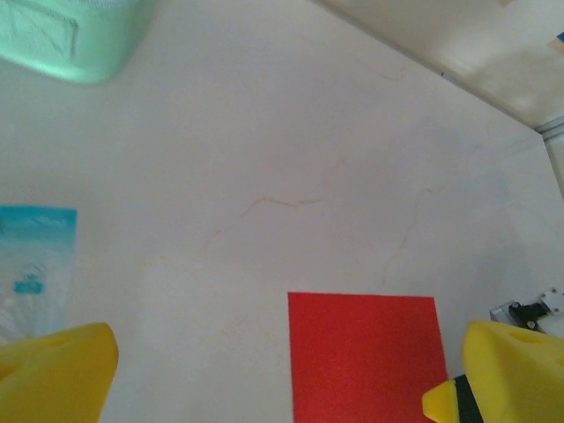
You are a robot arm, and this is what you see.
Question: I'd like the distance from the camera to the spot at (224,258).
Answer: 270mm

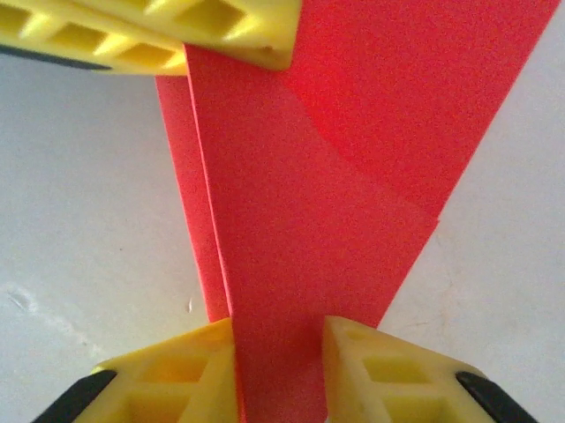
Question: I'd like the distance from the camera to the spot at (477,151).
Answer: 107mm

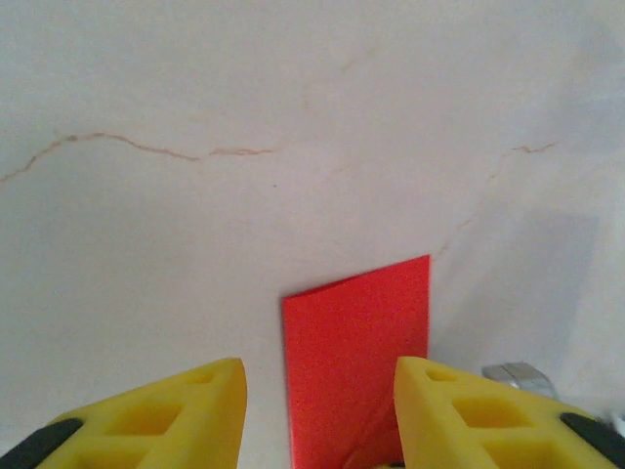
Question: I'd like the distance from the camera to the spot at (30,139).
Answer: 108mm

